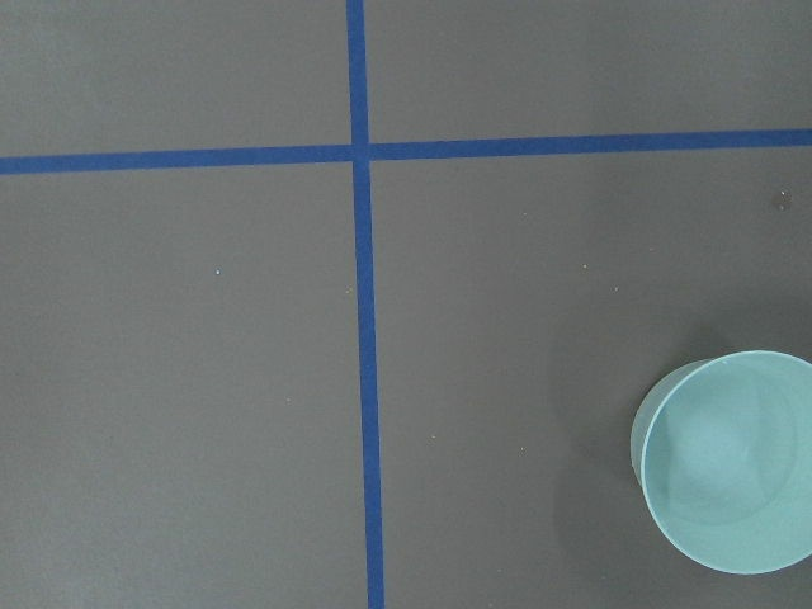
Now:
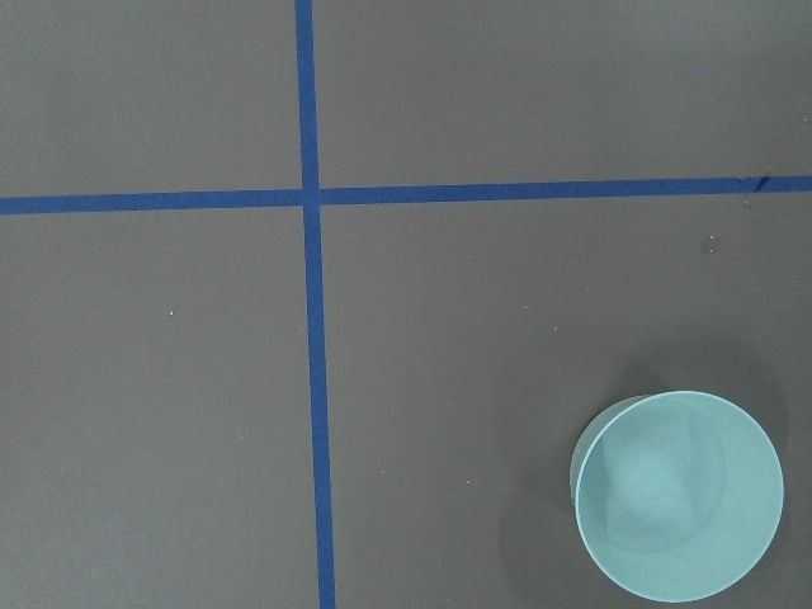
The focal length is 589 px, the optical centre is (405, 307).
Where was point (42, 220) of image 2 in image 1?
[88, 178]
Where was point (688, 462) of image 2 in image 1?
[756, 430]
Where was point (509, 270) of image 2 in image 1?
[567, 228]
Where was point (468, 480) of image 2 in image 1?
[524, 447]
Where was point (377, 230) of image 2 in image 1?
[429, 186]
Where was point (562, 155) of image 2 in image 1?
[624, 106]
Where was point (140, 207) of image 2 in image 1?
[186, 164]
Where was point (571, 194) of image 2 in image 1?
[633, 147]
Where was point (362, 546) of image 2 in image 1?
[413, 514]
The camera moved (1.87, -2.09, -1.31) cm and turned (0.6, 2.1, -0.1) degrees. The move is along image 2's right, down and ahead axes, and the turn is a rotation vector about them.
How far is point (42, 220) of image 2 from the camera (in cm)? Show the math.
Same point in image 1: (88, 178)
Lens distortion: small
With the camera's turn undone = (88, 178) rotated by (-0.6, -2.1, 0.1) degrees = (61, 181)
Disparity in y = 181 − 220 = -39 px
Pixels from centre = 181 − 307 = -126 px
Depth = (focal length × move down − pixels from centre × move ahead) ÷ disparity = (589 × (-2.09) − (-126) × (-1.31)) ÷ (-39) = (-1231.01 − 165.06) ÷ (-39) = -1396.07 ÷ (-39) = 35.8 cm
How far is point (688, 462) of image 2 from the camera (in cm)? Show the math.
Same point in image 1: (756, 430)
Lens distortion: small
With the camera's turn undone = (756, 430) rotated by (-0.6, -2.1, 0.1) degrees = (728, 434)
Disparity in x = 728 − 688 = 40 px
Pixels from centre = 728 − 405 = 323 px
Depth = (focal length × move right − pixels from centre × move ahead) ÷ disparity = (589 × 1.87 − 323 × (-1.31)) ÷ 40 = (1101.43 − (-423.13)) ÷ 40 = 1524.56 ÷ 40 = 38.1 cm
